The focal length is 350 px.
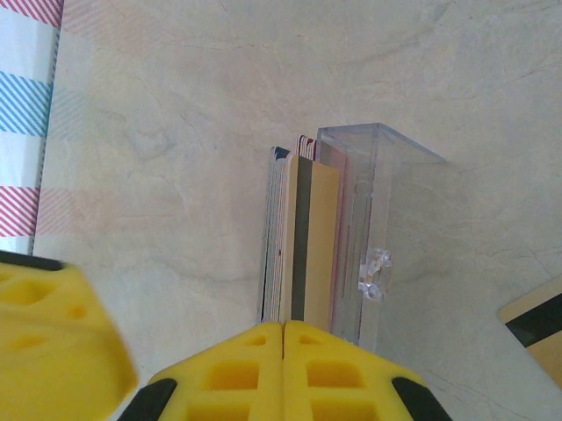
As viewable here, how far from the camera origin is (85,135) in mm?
448

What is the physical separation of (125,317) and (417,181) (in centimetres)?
34.3

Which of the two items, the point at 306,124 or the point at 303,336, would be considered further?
the point at 306,124

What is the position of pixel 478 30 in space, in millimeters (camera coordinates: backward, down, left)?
(-175, -93, -103)

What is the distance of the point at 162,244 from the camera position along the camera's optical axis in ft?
1.12

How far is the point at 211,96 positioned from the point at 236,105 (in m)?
0.03

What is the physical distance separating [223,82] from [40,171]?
46.4 centimetres

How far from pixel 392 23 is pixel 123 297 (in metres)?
0.37

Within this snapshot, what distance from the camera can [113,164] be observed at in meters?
0.40

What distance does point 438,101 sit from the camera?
0.19 meters

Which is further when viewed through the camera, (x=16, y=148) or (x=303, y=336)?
(x=16, y=148)

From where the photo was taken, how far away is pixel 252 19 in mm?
269

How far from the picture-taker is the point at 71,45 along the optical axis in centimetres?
47.5

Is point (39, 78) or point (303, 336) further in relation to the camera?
point (39, 78)

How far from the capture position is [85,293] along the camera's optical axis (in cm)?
7.9

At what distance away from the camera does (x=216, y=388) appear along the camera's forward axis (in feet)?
0.23

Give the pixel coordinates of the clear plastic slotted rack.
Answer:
(383, 219)

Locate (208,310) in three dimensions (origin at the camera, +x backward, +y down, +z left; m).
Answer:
(-0.300, 0.087, 0.059)
